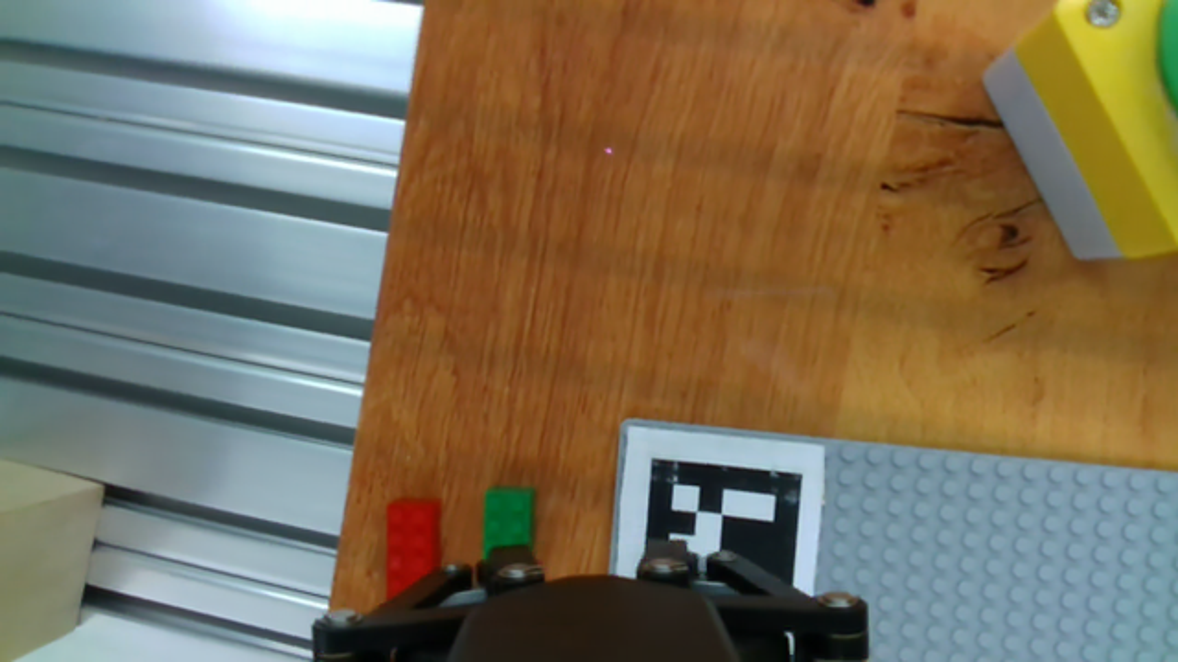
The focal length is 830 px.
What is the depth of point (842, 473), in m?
0.274
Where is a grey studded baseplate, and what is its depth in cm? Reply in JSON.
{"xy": [1004, 554], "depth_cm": 26.9}
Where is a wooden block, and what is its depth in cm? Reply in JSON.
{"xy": [50, 502], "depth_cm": 29.0}
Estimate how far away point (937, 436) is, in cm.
27.2
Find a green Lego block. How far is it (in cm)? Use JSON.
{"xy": [508, 521], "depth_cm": 28.3}
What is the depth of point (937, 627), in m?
0.272
